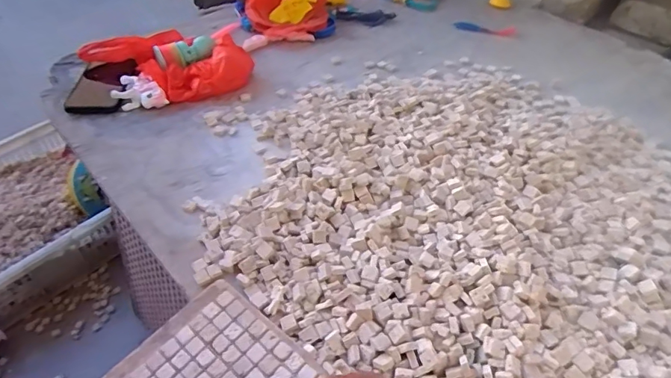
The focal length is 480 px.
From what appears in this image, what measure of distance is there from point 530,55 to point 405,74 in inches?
10.59

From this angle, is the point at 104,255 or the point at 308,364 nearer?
the point at 308,364

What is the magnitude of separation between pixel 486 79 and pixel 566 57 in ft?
0.667

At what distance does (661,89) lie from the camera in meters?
0.859

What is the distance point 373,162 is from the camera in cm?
65.3

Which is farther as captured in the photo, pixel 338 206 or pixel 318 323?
pixel 338 206

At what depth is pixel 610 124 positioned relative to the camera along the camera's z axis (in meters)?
0.752

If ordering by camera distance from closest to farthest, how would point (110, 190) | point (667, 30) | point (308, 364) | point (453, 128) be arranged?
point (308, 364) → point (110, 190) → point (453, 128) → point (667, 30)

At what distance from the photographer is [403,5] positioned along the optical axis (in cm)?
105.3

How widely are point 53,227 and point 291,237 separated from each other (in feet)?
2.349

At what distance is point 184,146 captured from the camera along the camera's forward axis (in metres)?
0.701

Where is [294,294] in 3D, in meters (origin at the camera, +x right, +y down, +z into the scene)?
(-0.043, 0.112, 0.503)

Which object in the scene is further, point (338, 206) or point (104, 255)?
point (104, 255)

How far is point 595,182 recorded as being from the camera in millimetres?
648

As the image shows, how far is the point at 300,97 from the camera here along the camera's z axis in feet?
2.614

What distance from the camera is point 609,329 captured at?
1.558 feet

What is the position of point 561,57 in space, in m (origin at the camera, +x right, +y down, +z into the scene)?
(0.441, -0.256, 0.927)

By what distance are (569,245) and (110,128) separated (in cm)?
65.0

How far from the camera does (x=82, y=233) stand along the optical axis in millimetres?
1007

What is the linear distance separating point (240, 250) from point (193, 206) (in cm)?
10.8

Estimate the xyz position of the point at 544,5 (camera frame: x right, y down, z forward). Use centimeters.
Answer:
(47.8, -42.0, 108.9)

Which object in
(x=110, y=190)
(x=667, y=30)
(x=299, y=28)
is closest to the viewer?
(x=110, y=190)

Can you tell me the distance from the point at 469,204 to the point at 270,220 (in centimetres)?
24.5
